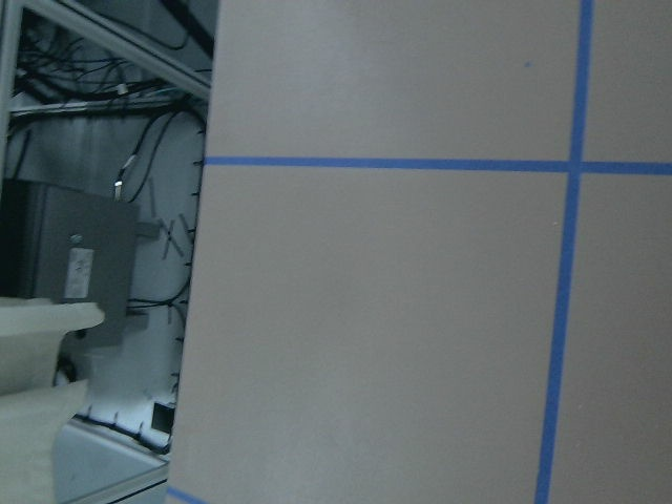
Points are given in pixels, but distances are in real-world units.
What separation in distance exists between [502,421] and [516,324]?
7.8 cm

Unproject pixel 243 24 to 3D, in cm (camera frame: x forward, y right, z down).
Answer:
(49.3, -9.4, -23.3)

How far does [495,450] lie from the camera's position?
390 mm

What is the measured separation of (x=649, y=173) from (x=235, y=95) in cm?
37.4

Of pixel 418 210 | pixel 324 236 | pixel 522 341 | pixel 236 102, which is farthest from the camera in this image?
pixel 236 102

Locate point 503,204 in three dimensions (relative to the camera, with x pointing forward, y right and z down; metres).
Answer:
(0.398, 0.137, -0.041)

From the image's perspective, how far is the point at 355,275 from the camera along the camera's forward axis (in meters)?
0.44

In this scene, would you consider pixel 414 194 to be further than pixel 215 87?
No

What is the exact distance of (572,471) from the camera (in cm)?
37.3

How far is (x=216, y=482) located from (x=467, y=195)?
0.36m

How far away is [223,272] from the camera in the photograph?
0.48 metres

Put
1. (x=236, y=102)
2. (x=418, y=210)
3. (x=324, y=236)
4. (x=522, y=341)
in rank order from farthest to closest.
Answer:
(x=236, y=102), (x=324, y=236), (x=418, y=210), (x=522, y=341)

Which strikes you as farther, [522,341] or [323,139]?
[323,139]

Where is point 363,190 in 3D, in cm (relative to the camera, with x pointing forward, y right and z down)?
(44.6, 2.6, -5.8)

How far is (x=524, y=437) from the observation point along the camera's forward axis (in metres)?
0.38

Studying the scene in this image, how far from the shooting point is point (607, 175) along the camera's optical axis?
1.235ft

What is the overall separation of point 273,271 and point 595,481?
316mm

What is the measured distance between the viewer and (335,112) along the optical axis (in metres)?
0.45

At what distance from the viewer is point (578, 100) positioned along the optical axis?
0.39 meters

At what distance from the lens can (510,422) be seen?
0.39 m

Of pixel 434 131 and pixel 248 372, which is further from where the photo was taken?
pixel 248 372

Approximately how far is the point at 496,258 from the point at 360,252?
0.12 meters

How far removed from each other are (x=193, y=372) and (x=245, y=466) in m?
0.10
